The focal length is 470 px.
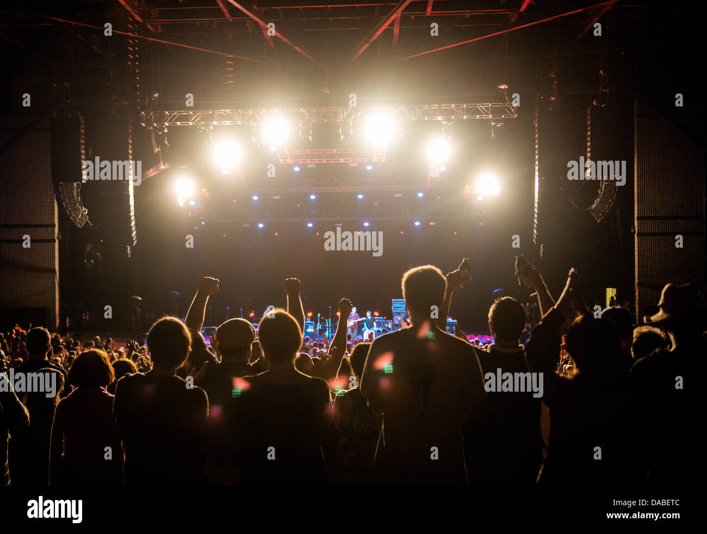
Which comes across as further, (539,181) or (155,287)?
(155,287)

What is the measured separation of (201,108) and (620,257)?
9659mm

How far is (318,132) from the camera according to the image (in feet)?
30.0

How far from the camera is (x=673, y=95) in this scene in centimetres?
998

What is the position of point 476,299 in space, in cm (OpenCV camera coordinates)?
(439, 117, 1695)

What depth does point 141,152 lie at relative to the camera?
8.78 m

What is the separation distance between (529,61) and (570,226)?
3.77 m

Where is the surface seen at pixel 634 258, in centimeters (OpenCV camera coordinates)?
(627, -19, 1055)

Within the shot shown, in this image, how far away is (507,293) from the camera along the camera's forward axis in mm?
15922

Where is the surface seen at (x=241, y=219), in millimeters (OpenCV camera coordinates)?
(-3825, -1630, 16125)

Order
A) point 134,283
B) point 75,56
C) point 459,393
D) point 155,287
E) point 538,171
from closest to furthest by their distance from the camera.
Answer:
1. point 459,393
2. point 538,171
3. point 75,56
4. point 134,283
5. point 155,287

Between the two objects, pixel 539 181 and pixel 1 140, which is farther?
pixel 1 140

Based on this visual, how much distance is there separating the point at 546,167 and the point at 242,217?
36.6ft

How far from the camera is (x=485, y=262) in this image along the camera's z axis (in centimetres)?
1622

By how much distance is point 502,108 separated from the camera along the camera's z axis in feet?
28.8

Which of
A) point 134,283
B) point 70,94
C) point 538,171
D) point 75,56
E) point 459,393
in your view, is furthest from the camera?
point 134,283

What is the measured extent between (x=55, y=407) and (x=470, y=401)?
2465mm

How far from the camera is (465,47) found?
10039 mm

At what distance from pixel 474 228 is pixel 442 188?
7.59 feet

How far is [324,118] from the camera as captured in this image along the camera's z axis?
8.70m

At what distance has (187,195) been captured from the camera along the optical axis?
13.1 m

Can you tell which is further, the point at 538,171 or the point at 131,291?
the point at 131,291

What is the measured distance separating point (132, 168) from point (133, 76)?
4.48 feet
